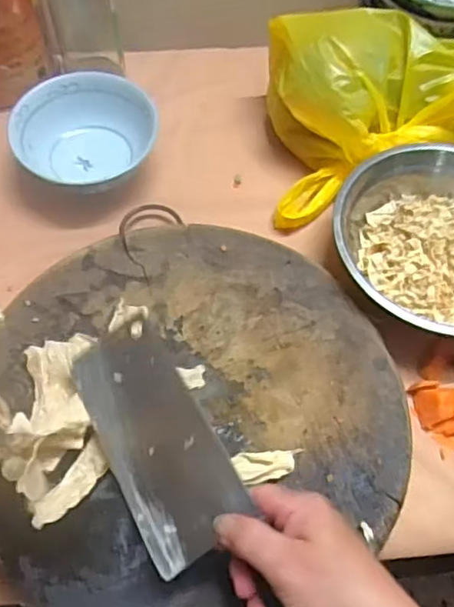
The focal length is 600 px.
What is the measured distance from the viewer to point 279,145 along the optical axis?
0.678m

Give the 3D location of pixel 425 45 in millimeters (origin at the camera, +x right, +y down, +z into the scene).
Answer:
(196, -253, 606)

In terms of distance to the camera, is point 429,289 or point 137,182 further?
point 137,182

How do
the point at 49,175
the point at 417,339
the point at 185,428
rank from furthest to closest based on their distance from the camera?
the point at 49,175 > the point at 417,339 > the point at 185,428

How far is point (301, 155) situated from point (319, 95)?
8.2 centimetres

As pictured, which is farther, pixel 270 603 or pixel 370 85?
pixel 370 85

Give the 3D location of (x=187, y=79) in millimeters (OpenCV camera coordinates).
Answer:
(-47, -266, 731)

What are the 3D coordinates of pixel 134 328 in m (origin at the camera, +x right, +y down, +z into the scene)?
(-0.071, 0.019, 0.459)

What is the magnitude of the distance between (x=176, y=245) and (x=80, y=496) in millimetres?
243

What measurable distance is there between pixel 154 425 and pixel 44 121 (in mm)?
374

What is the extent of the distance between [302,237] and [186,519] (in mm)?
324

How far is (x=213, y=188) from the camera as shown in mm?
654

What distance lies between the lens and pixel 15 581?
0.419 meters

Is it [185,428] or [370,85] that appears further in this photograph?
[370,85]

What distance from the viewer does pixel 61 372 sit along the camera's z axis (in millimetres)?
488

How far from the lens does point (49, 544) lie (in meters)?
0.429

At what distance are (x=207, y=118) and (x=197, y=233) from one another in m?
0.185

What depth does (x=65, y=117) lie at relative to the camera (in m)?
0.643

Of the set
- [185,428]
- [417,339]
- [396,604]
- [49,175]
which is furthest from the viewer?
[49,175]

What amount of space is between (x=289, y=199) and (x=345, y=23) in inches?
6.97

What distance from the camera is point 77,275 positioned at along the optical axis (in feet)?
1.808

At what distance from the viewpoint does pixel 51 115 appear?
63.8 cm

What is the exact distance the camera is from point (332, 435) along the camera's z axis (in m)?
0.478
